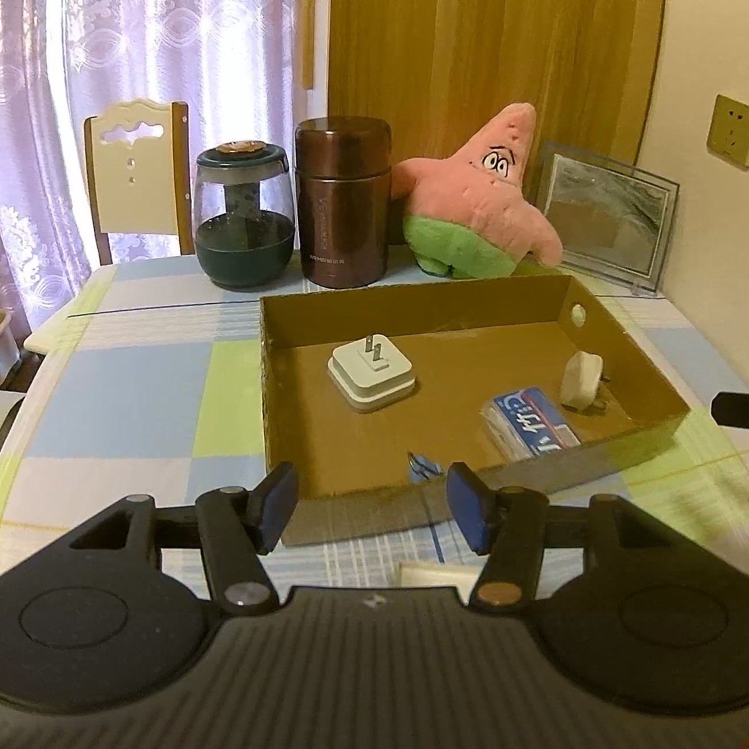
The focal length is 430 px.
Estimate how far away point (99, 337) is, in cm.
41.5
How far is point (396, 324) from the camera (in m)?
0.43
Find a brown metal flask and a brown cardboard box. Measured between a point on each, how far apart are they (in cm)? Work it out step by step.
Brown metal flask: at (343, 154), depth ≈ 41.3 cm
Brown cardboard box: at (477, 341), depth ≈ 44.0 cm
Gap in the image plane ≈ 24.1 cm
Depth gap = 44.0 - 41.3 = 2.7 cm
Distance = √(gap in the image plane² + depth gap²) = √(24.1² + 2.7²) = 24.3 cm
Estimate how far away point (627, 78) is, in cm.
45.7
